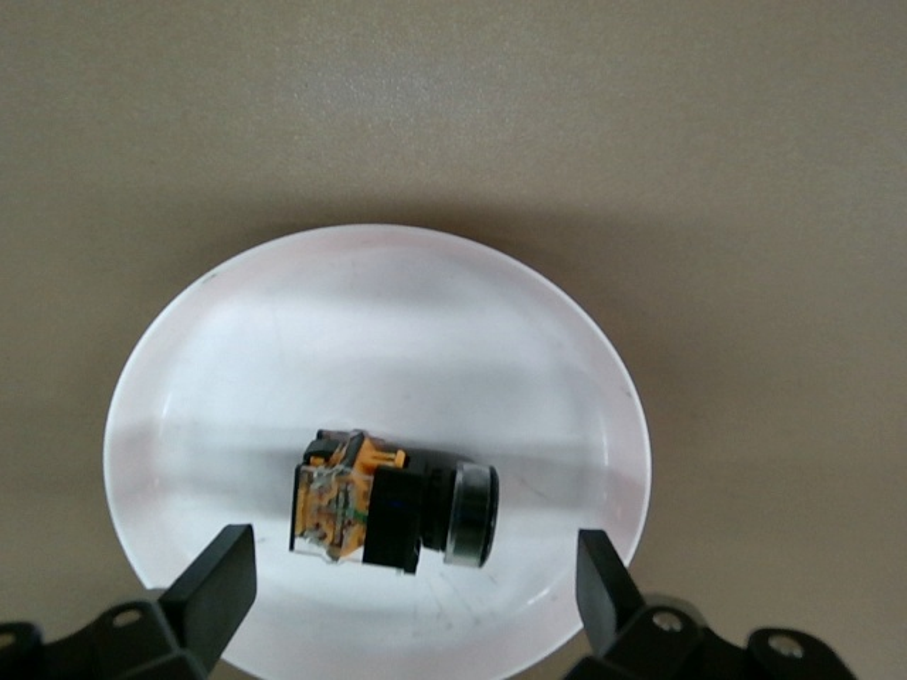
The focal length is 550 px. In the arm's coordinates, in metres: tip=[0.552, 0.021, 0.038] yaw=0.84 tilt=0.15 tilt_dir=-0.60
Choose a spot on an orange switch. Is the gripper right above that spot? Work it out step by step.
Orange switch: pixel (389, 500)
Going straight down, the gripper lands at: (422, 515)
Offset right in the picture: about -0.010 m
Offset up in the picture: about 0.005 m
Picture right, in the arm's axes = (cos(yaw), sin(yaw)) = (cos(0.84), sin(0.84)) = (0.667, 0.745)
Picture up, in the arm's axes = (-sin(yaw), cos(yaw)) = (-0.745, 0.667)
Move = offset right * picture right + offset up * picture up = -0.010 * (0.667, 0.745) + 0.005 * (-0.745, 0.667) = (-0.010, -0.004) m
New position = tip + move = (0.552, 0.021) + (-0.010, -0.004) = (0.542, 0.017) m
Length of the move = sqrt((-0.010)^2 + (-0.004)^2) = 0.011 m
Lined up (within 0.02 m)? 0.011 < 0.02, so yes
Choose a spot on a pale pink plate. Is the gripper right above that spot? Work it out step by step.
Pale pink plate: pixel (377, 325)
Going straight down, the gripper lands at: (422, 515)
Offset right in the picture: about -0.014 m
Offset up in the picture: about 0.057 m
Picture right, in the arm's axes = (cos(yaw), sin(yaw)) = (cos(0.84), sin(0.84)) = (0.667, 0.745)
Picture up, in the arm's axes = (-sin(yaw), cos(yaw)) = (-0.745, 0.667)
Move = offset right * picture right + offset up * picture up = -0.014 * (0.667, 0.745) + 0.057 * (-0.745, 0.667) = (-0.052, 0.028) m
New position = tip + move = (0.552, 0.021) + (-0.052, 0.028) = (0.500, 0.049) m
Length of the move = sqrt((-0.052)^2 + 0.028^2) = 0.059 m
Lined up (within 0.02 m)? 0.059 >= 0.02, so no
